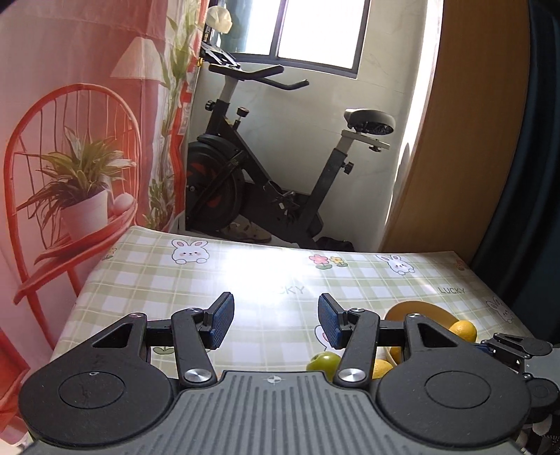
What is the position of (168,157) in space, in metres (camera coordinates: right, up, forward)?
(-0.421, 0.314, 0.956)

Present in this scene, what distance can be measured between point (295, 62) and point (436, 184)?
41.94 inches

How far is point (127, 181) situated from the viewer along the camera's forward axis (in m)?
0.584

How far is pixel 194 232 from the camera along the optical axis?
1.346m

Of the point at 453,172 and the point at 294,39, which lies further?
the point at 294,39

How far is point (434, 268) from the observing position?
1.862ft

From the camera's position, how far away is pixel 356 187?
136.0 cm

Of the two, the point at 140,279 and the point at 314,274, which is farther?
the point at 314,274

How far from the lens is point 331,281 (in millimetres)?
466

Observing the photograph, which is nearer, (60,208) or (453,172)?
(60,208)

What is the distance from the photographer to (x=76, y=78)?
32.3 cm

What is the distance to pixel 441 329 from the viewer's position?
7.6 cm

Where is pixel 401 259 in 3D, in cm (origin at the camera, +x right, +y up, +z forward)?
(31.2, -5.6, 58.5)

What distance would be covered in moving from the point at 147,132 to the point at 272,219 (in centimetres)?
71.6

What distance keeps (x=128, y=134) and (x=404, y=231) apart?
810 mm

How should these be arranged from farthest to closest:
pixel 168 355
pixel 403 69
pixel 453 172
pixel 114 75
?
pixel 403 69
pixel 453 172
pixel 114 75
pixel 168 355

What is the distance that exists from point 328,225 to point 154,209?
0.976 m

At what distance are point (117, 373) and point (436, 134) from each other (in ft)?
2.527

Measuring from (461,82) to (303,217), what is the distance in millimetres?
845

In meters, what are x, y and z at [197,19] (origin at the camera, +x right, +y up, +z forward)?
(-0.289, 0.824, 0.705)

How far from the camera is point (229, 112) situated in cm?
110.6

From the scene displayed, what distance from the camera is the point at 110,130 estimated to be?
477 millimetres

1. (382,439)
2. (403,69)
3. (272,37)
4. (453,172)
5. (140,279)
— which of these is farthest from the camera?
(272,37)
